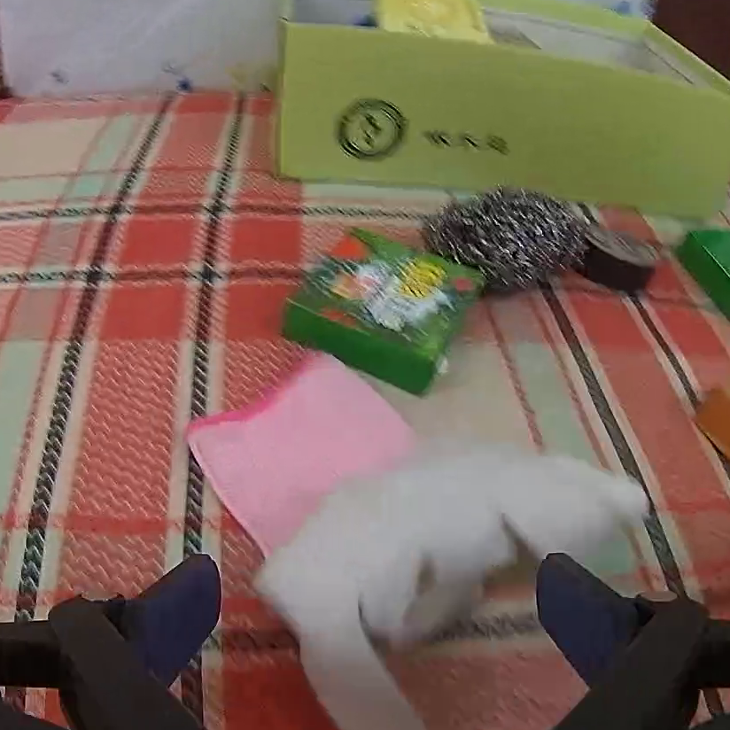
Question: Suppose the image is mirrored across its vertical midline. Is the lime-green cardboard box located at <580, 102> then right or left of centre?
Answer: Left.

Question: If the red plaid cloth located at <10, 298> gets towed away from the middle of the image, which side goes last, left or right?
Answer: Right.

